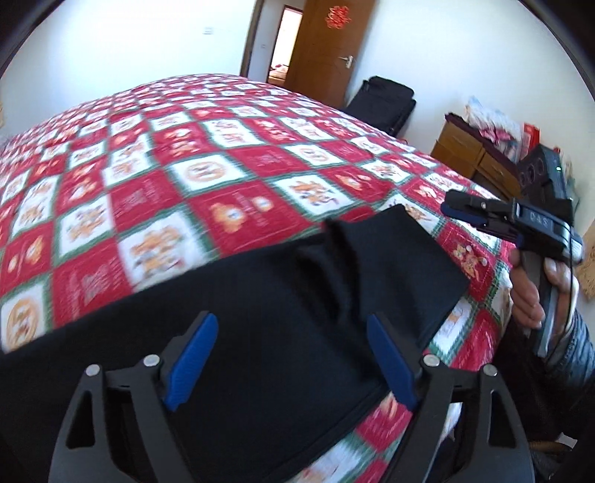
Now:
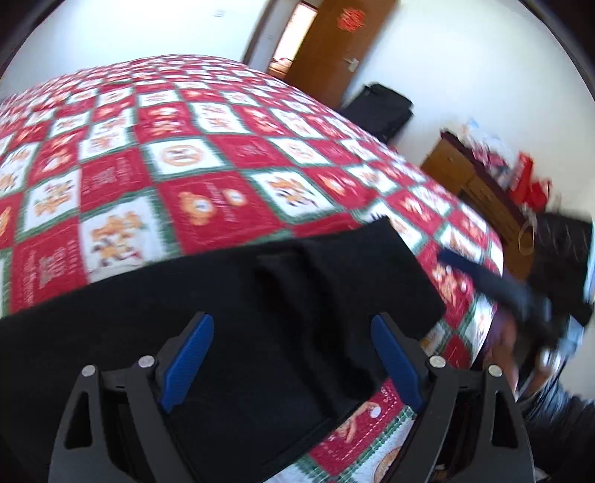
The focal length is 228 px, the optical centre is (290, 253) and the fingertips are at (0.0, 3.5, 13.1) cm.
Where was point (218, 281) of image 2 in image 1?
[259, 276]
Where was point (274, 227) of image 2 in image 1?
[302, 226]
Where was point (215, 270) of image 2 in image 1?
[256, 267]
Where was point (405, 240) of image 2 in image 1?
[424, 225]
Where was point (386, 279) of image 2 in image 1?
[410, 260]
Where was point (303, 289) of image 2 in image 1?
[339, 273]
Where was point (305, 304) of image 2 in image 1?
[342, 287]
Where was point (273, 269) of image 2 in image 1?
[314, 256]
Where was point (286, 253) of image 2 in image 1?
[323, 242]
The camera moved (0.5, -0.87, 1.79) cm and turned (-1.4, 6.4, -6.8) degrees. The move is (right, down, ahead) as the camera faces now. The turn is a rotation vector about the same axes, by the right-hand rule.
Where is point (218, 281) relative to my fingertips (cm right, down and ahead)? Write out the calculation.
In image 1: (259, 276)
Lens distortion: small
Corrected for the turn = (259, 276) rotated by (1.4, -6.4, 6.8) degrees = (230, 265)
Parallax in y = 265 - 281 = -16 px
Pixels from centre = 265 - 253 = 12 px
Depth = (focal length * move down - pixels from centre * move ahead) / parallax = (228 * (-0.87) - 12 * 1.79) / (-16) = (-198.36 - 21.48) / (-16) = -219.84 / (-16) = 13.7 cm
Right of the camera = (x - centre x) * depth / focal length = (218 - 290) * 13.7 / 228 = -4.3 cm
Down from the camera = (y - centre y) * depth / focal length = (281 - 253) * 13.7 / 228 = 1.7 cm
Offset = (right, down, depth) - fingertips = (-4.3, 1.7, 13.7) - (0.0, 3.5, 13.1) = (-4.3, -1.8, 0.6) cm
Would the fingertips close on that exact spot? maybe
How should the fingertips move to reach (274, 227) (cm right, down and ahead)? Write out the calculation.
In image 1: (302, 226)
Lens distortion: small
Corrected for the turn = (302, 226) rotated by (1.4, -6.4, 6.8) degrees = (280, 220)
Parallax in y = 220 - 227 = -7 px, too small to triangulate
Estimated depth ~ 20.5 cm
Right of the camera = (x - centre x) * depth / focal length = (274 - 290) * 20.5 / 228 = -1.4 cm
Down from the camera = (y - centre y) * depth / focal length = (227 - 253) * 20.5 / 228 = -2.3 cm
Offset = (right, down, depth) - fingertips = (-1.4, -2.3, 20.5) - (0.0, 3.5, 13.1) = (-1.4, -5.8, 7.4) cm
Would the fingertips close on that exact spot? no
